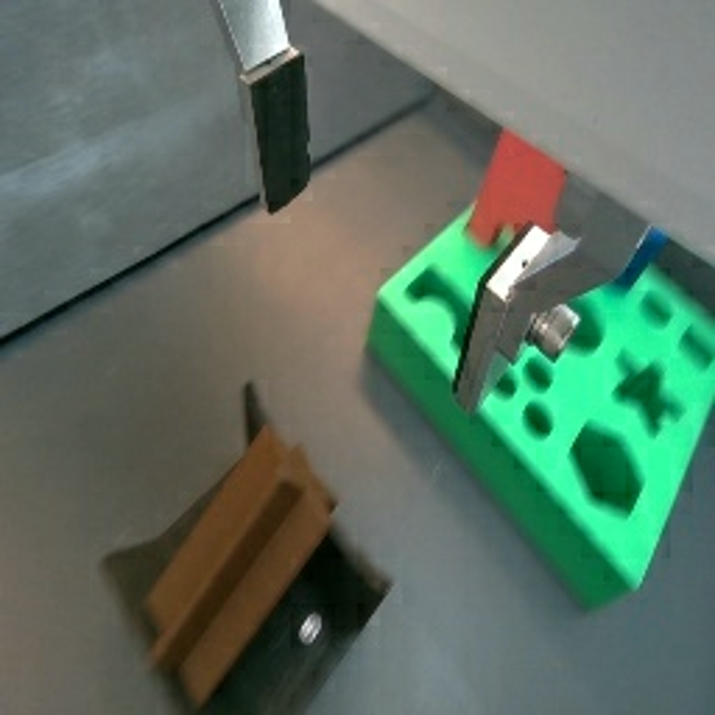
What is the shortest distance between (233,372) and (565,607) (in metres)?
0.280

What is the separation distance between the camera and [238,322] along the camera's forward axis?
37.1 centimetres

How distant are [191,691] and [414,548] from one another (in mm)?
157

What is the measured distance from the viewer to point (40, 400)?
0.312 m

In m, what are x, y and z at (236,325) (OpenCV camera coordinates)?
(-0.096, -0.020, 0.369)

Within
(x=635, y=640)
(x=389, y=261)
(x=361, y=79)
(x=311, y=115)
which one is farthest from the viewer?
(x=361, y=79)

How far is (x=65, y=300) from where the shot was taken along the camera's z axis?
34.2 cm

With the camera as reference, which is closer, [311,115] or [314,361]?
[314,361]

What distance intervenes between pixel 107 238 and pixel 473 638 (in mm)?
361

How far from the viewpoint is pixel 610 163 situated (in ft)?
0.217

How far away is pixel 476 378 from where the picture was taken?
0.405 feet

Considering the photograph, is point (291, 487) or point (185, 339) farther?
point (185, 339)

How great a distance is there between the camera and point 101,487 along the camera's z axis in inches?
11.56

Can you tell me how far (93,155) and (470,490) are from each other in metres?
0.362

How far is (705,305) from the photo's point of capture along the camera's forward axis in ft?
1.463

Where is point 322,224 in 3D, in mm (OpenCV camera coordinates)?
(-27, -100, 439)

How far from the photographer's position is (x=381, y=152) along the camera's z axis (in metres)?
0.509

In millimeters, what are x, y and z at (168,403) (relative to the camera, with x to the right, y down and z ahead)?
(-136, 26, 328)

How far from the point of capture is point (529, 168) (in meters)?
0.327

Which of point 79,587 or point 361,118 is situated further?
point 361,118

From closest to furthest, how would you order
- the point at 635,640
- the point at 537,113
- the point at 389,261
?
the point at 537,113 → the point at 635,640 → the point at 389,261

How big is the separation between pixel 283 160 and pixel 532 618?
28.3cm

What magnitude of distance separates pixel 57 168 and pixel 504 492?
39.2 cm
